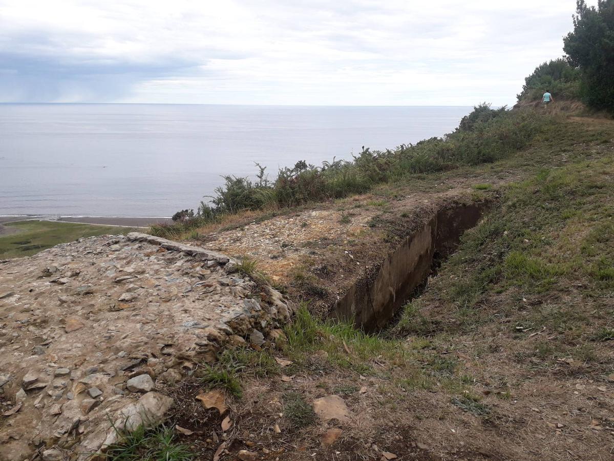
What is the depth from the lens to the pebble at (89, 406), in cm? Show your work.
Edge pixels: (82, 412), (97, 400)
Physical size across the view ≈ 11.9 cm
Size in pixels = √((97 - 82)² + (412 - 400)²) = 19 px
Focal length ≈ 450 px
Depth = focal length × physical size / size in pixels = 450 × 11.9 / 19 = 281.8 cm
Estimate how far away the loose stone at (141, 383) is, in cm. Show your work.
Edge pixels: (126, 384), (154, 384)
Physical size across the view ≈ 18.6 cm
Size in pixels = 154 - 126 = 28 px
Depth = focal length × physical size / size in pixels = 450 × 18.6 / 28 = 298.9 cm
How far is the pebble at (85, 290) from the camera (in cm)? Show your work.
Edge pixels: (75, 292), (93, 289)
Physical size across the view ≈ 18.3 cm
Size in pixels = √((93 - 75)² + (292 - 289)²) = 18 px
Depth = focal length × physical size / size in pixels = 450 × 18.3 / 18 = 457.5 cm
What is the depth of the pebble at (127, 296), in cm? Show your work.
Edge pixels: (119, 297), (136, 297)
Physical size across the view ≈ 16.5 cm
Size in pixels = 136 - 119 = 17 px
Depth = focal length × physical size / size in pixels = 450 × 16.5 / 17 = 436.8 cm
